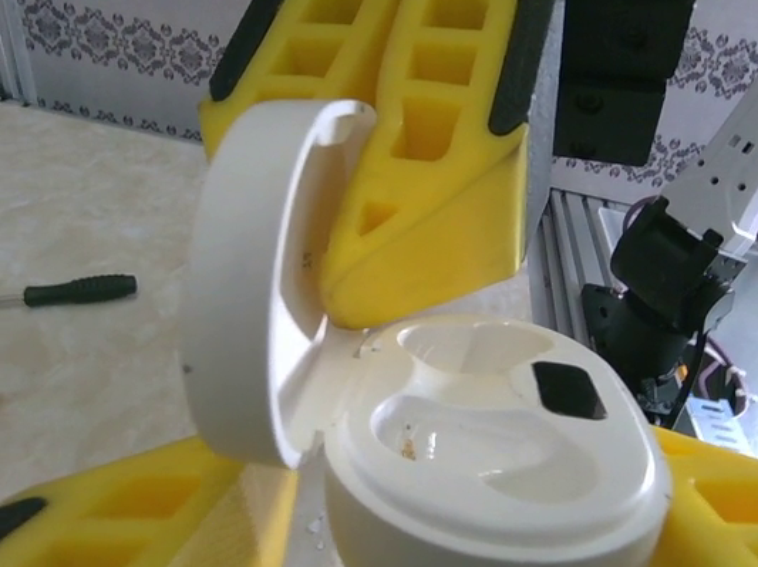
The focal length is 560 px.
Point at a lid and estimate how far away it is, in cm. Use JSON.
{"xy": [285, 162], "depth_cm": 5.5}
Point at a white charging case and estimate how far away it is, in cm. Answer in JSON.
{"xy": [489, 451], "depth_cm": 6.6}
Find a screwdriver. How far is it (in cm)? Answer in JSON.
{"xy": [98, 287], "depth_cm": 42.8}
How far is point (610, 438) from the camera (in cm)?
6.7
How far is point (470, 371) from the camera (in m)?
0.09
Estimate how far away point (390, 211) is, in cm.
8.1
